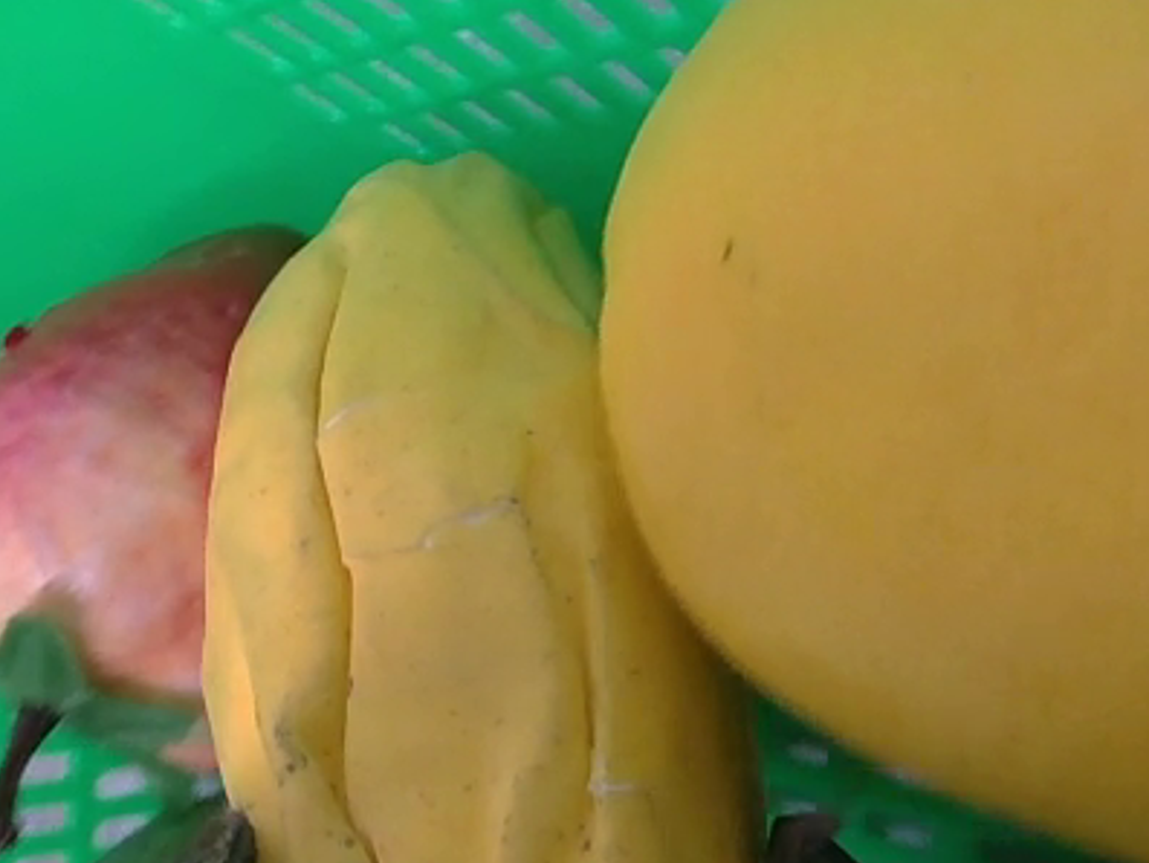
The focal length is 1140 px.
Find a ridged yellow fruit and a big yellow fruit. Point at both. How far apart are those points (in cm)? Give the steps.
Ridged yellow fruit: pixel (484, 742), depth ≈ 8.1 cm
Big yellow fruit: pixel (1005, 314), depth ≈ 6.1 cm
Difference in the image plane ≈ 4.0 cm
Depth difference = 8.1 - 6.1 = 2.0 cm
Total distance = sqrt(difference in the image plane^2 + depth difference^2) = sqrt(4.0^2 + 2.0^2) = 4.5 cm
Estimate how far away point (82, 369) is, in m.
0.121
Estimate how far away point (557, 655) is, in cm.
8.2
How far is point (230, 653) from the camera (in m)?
0.093
